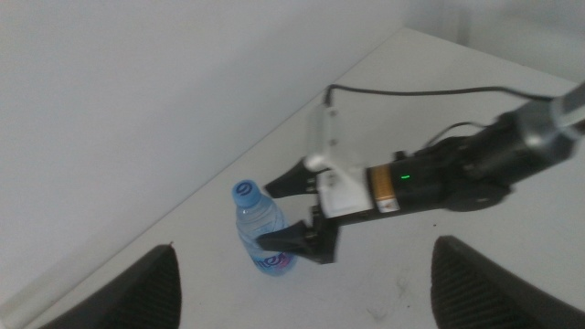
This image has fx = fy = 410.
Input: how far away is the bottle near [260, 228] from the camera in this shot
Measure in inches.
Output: I'd estimate 19.4 inches.
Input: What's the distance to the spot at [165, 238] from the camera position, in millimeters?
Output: The camera is 684 millimeters from the spot at [165, 238].
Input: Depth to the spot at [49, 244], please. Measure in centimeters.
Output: The camera is 59.3 centimeters from the spot at [49, 244].
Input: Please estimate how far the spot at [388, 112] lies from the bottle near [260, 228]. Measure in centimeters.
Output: The distance is about 36.0 centimeters.
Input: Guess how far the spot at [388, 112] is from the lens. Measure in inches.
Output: The camera is 29.0 inches from the spot at [388, 112].
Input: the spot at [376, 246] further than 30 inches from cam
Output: no
